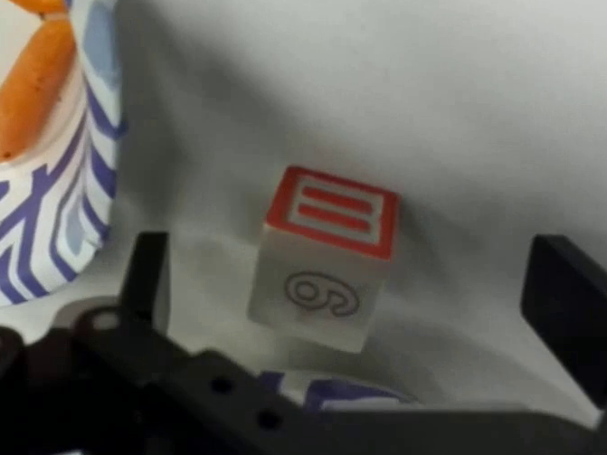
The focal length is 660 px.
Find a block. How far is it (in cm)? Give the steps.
Position in the image: (330, 223)
Opposite edges: (300, 336), (346, 179)
Size in pixels = √((346 − 300)² + (336 − 179)²) = 164 px
Actual size ≈ 4.1 cm
Depth = focal length × actual size / size in pixels = 660 × 4.1 / 164 = 16.5 cm
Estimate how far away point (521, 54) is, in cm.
14.5
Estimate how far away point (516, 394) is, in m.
0.19
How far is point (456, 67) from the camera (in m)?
0.15
